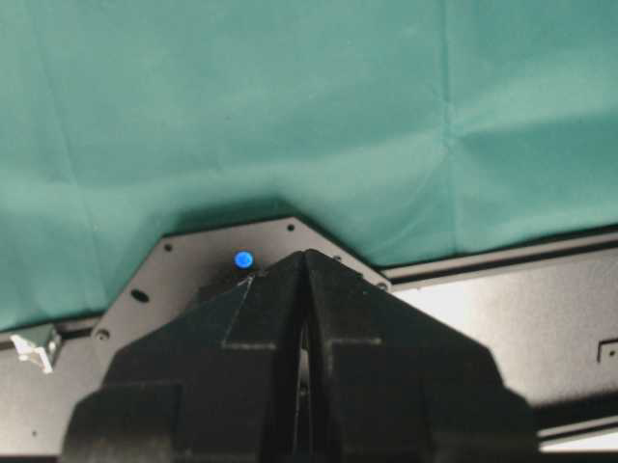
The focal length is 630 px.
**Question:** What is the true 3D distance from the surface at (538, 204) to the surface at (496, 253)?
A. 4.1 cm
B. 6.8 cm
**Answer:** A

**Question:** So how far away from us is the surface at (545, 322) in this picture?
A. 45.0 cm
B. 66.7 cm
**Answer:** A

**Question:** How far does the surface at (17, 80) sit from the surface at (598, 137)?
A. 34.6 cm
B. 17.2 cm
C. 8.5 cm
**Answer:** A

**Question:** Now determine: the surface at (538, 204) or the surface at (17, 80), which is farther from the camera?
A. the surface at (538, 204)
B. the surface at (17, 80)
**Answer:** A

